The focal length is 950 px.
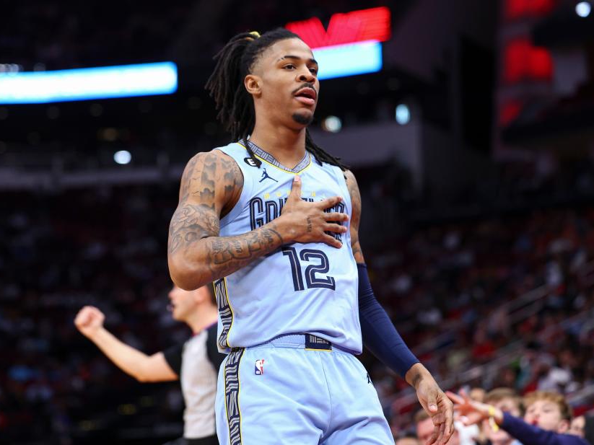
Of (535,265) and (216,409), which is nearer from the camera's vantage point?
(216,409)

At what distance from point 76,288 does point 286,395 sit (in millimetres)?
20788

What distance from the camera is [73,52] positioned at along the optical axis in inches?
1101

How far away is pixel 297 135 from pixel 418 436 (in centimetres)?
351

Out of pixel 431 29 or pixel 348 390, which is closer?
pixel 348 390

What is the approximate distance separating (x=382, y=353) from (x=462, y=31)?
25509 millimetres

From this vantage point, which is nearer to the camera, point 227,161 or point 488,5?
point 227,161

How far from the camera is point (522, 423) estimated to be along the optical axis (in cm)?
495

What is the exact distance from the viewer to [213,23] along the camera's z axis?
28352 mm

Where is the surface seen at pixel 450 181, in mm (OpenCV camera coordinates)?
(4217, -1134, 26279)

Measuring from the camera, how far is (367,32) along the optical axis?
24488 millimetres

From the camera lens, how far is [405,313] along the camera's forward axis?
60.1 feet

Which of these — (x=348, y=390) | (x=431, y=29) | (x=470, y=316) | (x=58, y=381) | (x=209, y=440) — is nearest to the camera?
(x=348, y=390)

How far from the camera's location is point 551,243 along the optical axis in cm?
1843

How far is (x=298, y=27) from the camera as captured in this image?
25708 mm

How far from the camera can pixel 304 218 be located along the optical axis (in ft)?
9.99

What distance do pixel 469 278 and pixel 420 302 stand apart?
3.51 ft

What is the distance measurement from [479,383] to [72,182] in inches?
684

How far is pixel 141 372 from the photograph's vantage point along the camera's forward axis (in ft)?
18.2

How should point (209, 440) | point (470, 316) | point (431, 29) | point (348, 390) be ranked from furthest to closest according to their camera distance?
point (431, 29) → point (470, 316) → point (209, 440) → point (348, 390)

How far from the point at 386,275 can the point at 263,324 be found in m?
18.1

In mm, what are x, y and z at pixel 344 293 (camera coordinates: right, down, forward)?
(157, 234, 3144)

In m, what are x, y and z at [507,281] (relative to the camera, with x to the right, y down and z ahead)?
(3.82, 1.08, 17.36)
